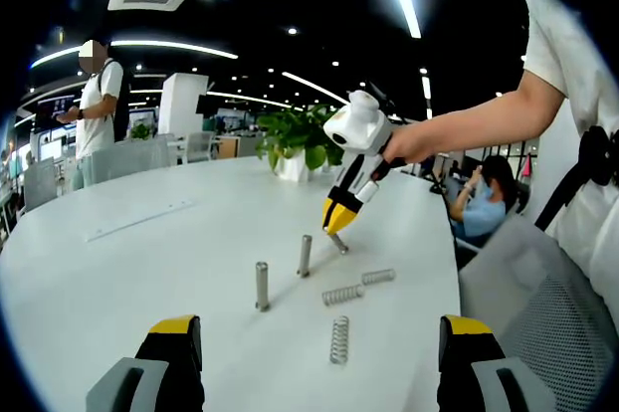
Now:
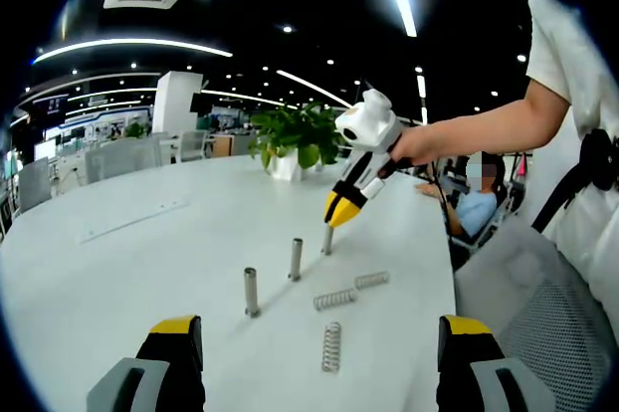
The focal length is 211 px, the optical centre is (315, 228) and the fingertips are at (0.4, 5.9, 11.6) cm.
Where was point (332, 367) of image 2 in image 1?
[340, 358]
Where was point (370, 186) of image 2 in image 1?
[364, 190]
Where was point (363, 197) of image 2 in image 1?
[358, 201]
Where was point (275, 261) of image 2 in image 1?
[283, 257]
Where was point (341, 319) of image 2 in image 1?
[349, 314]
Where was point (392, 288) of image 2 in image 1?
[397, 285]
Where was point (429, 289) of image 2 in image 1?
[433, 286]
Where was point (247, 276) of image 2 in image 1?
[258, 270]
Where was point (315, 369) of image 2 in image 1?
[323, 363]
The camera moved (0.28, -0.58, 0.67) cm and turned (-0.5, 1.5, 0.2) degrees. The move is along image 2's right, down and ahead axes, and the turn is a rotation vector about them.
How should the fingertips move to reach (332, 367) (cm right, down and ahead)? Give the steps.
Match in image 1: (340, 358)
Lens distortion: too large to triangulate
Estimated depth ≈ 16.3 cm
Right of the camera ≈ 1.6 cm
Down from the camera ≈ 12.7 cm
Offset = (right, down, depth) − fingertips = (1.6, 12.7, 16.3) − (0.4, 5.9, 11.6) = (1.2, 6.8, 4.7) cm
Would the fingertips close on that exact spot? no
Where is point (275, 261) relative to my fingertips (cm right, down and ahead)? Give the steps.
Match in image 1: (283, 257)
Lens distortion: small
Without the rotation = (283, 257) rotated by (0.5, -1.5, -0.2) degrees = (277, 255)
Disparity in y = 255 − 261 = -6 px, too small to triangulate
Estimated depth ≈ 30.3 cm
Right of the camera ≈ -5.9 cm
Down from the camera ≈ 4.7 cm
Offset = (right, down, depth) − fingertips = (-5.9, 4.7, 30.3) − (0.4, 5.9, 11.6) = (-6.3, -1.2, 18.7) cm
Would the fingertips close on that exact spot? no
